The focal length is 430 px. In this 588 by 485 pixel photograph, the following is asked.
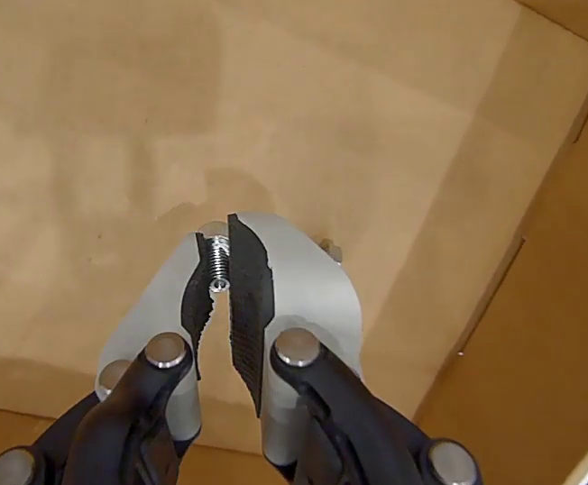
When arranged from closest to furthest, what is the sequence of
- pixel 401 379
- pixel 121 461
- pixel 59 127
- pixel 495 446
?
pixel 121 461, pixel 59 127, pixel 495 446, pixel 401 379

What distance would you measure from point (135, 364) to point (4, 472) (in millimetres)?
27

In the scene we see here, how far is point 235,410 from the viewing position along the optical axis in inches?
7.06

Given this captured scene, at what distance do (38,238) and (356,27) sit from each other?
126mm

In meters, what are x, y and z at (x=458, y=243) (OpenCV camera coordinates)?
(0.062, 0.001, 0.174)

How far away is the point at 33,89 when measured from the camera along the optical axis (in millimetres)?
124

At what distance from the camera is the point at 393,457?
7.0 cm

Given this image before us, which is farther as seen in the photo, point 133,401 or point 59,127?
point 59,127

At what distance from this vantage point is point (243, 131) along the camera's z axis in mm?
142

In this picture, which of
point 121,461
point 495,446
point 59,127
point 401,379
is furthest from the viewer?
point 401,379

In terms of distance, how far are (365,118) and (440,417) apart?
0.431 ft

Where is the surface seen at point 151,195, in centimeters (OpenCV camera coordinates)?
(-5.0, -1.6, 14.3)

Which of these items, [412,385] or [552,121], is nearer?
[552,121]

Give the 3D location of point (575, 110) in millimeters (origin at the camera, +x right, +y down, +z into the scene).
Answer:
(103, -49, 165)

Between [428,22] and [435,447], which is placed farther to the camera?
[428,22]

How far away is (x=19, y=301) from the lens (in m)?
0.145

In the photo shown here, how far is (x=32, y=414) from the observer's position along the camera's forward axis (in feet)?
0.526

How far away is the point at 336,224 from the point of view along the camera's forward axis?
0.527 ft

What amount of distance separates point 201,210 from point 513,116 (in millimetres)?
118

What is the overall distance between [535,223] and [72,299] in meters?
0.178

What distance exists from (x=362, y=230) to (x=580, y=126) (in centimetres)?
9.2

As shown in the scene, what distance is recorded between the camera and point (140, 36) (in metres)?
0.126

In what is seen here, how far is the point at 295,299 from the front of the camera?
0.099 metres
